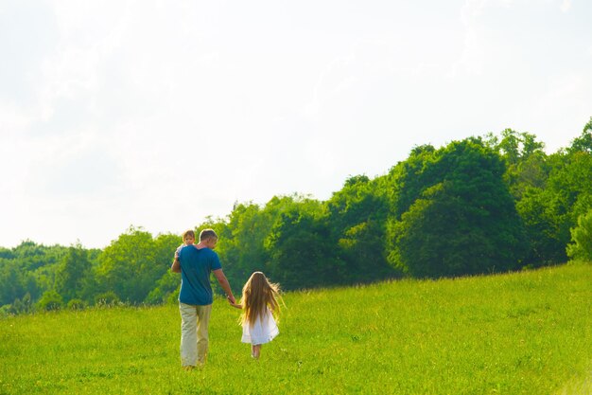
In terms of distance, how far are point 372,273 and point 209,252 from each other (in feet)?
198

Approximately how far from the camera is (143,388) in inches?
466

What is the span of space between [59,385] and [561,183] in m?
62.2

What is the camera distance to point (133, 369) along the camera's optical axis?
49.8ft

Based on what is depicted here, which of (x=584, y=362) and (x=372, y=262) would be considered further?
(x=372, y=262)

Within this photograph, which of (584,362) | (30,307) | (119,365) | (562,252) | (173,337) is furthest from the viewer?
(562,252)

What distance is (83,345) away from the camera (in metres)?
20.7

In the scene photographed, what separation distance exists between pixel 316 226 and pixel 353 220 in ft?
24.9

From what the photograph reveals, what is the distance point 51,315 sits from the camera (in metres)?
27.0

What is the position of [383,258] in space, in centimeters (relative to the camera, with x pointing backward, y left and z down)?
(-7325, -872, 603)

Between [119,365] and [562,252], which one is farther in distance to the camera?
[562,252]

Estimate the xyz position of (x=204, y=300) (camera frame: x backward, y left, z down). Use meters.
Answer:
(-14.01, 1.74, 1.96)

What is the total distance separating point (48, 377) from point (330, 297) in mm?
14147

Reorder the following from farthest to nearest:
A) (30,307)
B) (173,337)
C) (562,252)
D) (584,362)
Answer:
(562,252)
(30,307)
(173,337)
(584,362)

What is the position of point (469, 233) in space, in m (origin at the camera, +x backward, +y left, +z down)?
(-58.72, -13.86, 2.87)

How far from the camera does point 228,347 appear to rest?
1862cm

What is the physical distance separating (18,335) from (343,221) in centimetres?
5775

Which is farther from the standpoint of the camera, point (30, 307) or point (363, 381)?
point (30, 307)

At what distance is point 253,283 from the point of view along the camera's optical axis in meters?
14.9

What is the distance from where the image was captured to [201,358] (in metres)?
14.3

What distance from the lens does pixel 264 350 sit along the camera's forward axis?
55.7 feet

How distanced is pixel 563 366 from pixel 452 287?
14.7 m

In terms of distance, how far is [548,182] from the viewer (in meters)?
71.0
